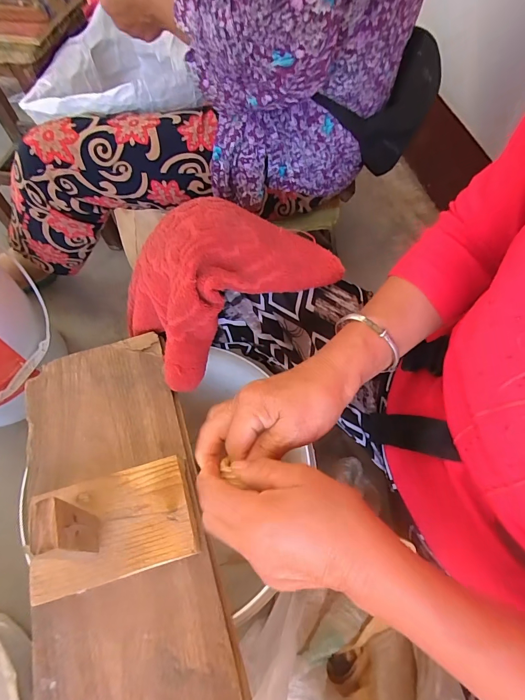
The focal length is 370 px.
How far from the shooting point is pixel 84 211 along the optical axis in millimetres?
602

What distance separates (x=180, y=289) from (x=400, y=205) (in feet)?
2.906

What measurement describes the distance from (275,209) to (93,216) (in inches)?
12.09

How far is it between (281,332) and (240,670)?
30.2 cm

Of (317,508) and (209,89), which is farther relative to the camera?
(209,89)

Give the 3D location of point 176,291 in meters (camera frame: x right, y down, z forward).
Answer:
(-0.082, -0.056, 0.353)

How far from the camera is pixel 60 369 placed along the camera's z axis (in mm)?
433

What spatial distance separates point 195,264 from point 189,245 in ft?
0.064

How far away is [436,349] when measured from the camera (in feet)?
1.142

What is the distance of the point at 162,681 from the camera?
0.301m

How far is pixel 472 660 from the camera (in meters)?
0.208

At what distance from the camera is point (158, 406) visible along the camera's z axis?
0.408 m

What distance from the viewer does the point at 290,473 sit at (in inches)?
10.03

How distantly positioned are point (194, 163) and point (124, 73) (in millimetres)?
431

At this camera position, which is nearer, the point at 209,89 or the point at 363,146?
the point at 209,89

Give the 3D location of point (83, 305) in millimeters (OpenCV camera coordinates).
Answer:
(-429, -106, 884)

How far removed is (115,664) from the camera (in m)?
0.308

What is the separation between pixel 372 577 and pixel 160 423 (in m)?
0.257

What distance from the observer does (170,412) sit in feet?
1.336

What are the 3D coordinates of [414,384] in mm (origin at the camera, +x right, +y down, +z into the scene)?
(148, 33, 358)

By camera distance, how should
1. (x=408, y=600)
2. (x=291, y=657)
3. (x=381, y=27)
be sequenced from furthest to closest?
(x=381, y=27) > (x=291, y=657) > (x=408, y=600)

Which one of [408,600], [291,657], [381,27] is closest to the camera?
[408,600]
